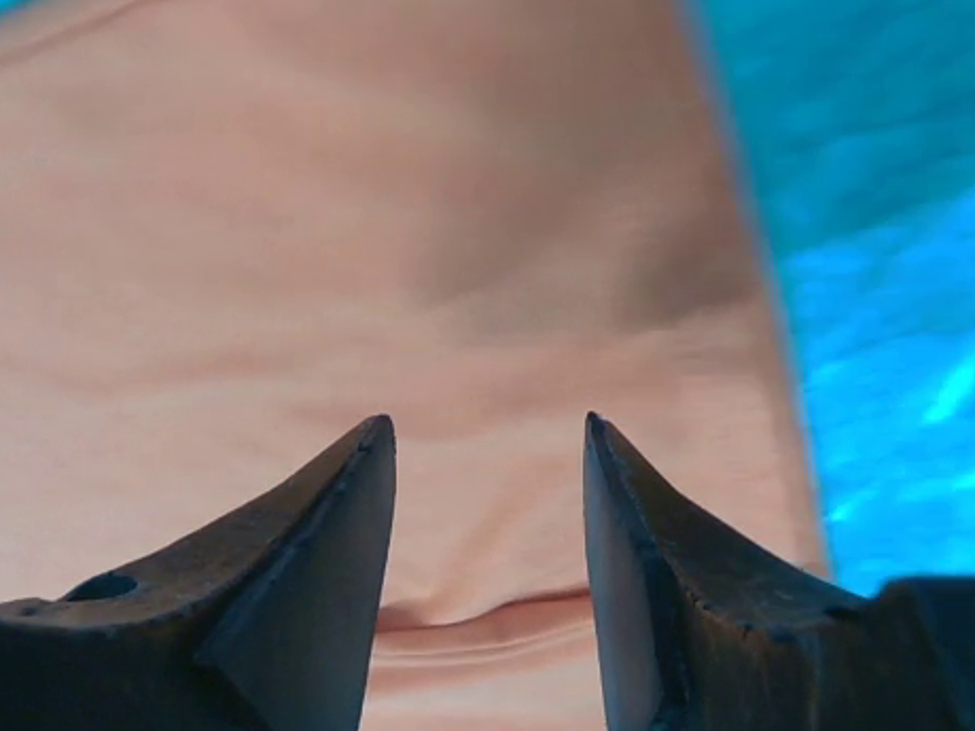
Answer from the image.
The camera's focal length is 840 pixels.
Is the gripper pointing at the cloth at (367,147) tightly enough, meaning within 0.02 meters?
Nope
How far forward is the cloth, measured from the fingertips along where the gripper points?
0.029 meters
